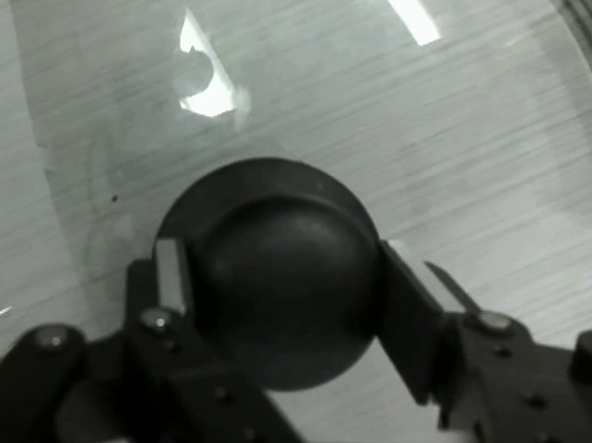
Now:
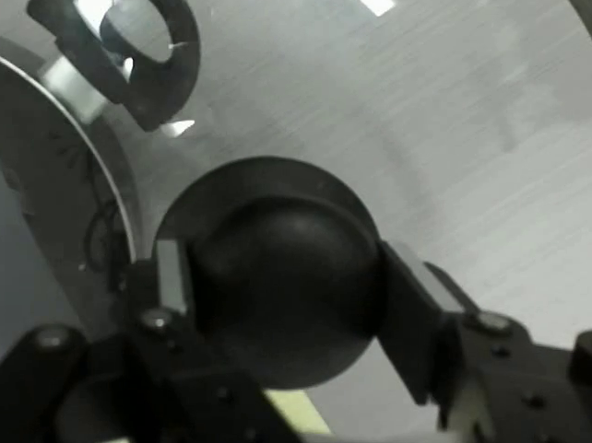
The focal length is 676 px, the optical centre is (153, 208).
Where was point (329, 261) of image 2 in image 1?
moved
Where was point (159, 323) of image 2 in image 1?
on the gripper
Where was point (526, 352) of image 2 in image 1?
on the gripper
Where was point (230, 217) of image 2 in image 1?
moved
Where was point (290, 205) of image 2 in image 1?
moved
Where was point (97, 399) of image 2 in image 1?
on the gripper
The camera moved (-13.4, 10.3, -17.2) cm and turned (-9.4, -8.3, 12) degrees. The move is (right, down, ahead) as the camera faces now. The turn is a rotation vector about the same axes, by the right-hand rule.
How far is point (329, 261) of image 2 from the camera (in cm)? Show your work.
Same point in image 1: it moved, so can't triangulate
Depth by eye ≈ 15.4 cm
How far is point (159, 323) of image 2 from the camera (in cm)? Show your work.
Same point in image 1: it moves with the camera, so can't triangulate
Depth by eye ≈ 12.3 cm
